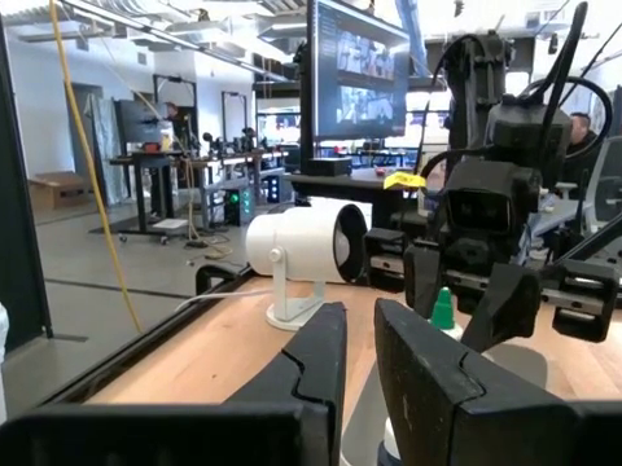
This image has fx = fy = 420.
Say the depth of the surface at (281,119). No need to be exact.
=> Close to 4.82 meters.
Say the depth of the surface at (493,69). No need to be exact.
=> Close to 0.49 meters.
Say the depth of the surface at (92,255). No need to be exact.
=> Close to 3.66 meters.
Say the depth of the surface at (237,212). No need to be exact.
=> Close to 4.51 meters.
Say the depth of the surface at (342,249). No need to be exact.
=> Close to 0.58 meters.
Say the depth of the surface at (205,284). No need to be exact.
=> Close to 0.77 meters.
